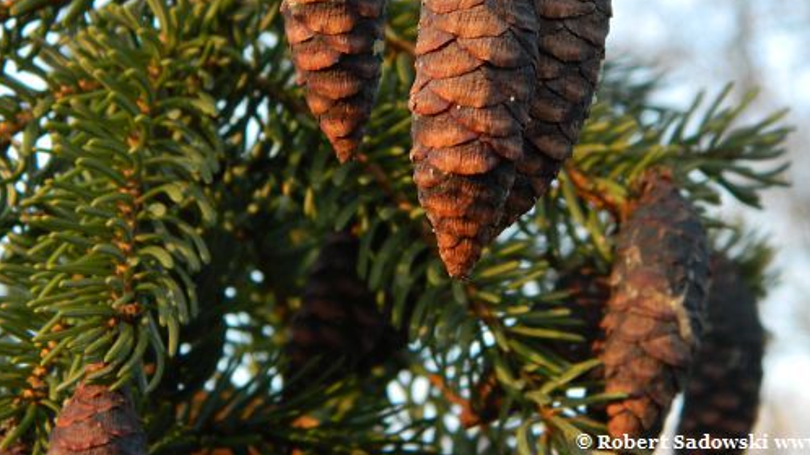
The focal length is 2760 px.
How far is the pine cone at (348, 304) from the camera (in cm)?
43.0
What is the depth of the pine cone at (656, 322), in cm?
40.2
